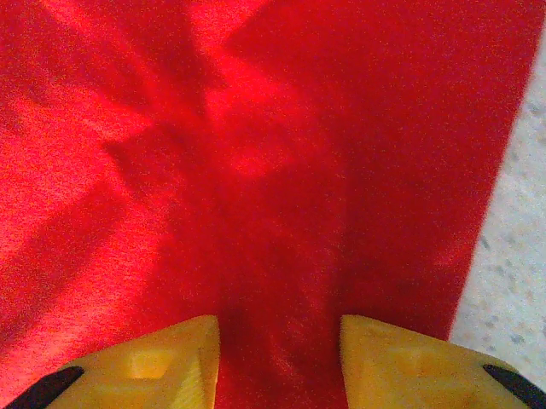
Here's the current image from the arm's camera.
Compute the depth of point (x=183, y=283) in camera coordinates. 10.4 centimeters
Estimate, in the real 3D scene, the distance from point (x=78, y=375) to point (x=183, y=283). 4.3 centimeters
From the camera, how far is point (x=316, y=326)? 9.6 centimeters
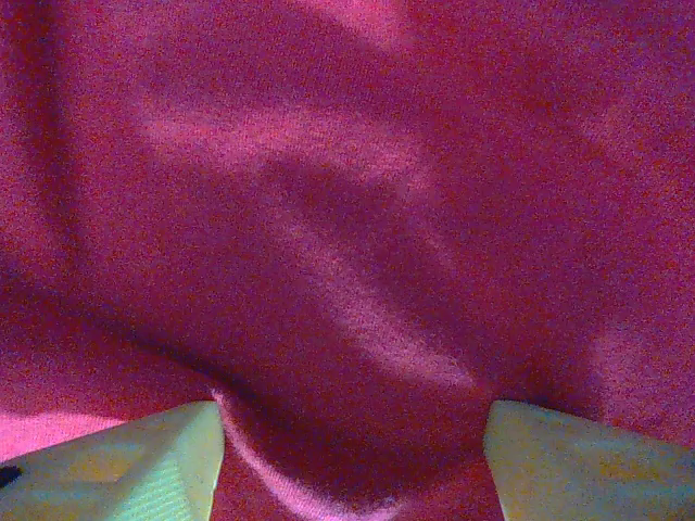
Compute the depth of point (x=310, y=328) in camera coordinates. 8.9 centimeters
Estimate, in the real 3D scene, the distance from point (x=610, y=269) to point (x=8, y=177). 12.3 centimeters
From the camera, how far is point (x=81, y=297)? 9.6 centimeters
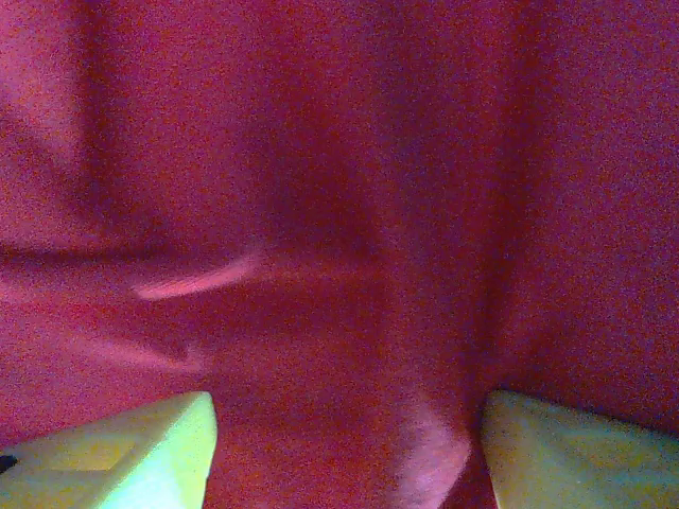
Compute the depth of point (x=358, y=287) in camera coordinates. 8.9 centimeters
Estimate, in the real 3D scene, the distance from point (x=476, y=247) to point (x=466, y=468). 5.3 centimeters
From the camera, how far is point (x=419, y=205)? 8.3 centimeters
